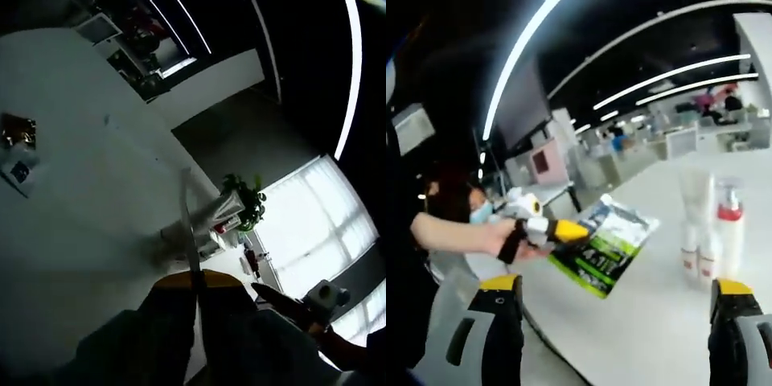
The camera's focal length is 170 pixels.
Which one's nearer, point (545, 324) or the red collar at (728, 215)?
red collar at (728, 215)
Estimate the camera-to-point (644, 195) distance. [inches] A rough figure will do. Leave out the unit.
26
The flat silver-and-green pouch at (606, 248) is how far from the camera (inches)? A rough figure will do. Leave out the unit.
9
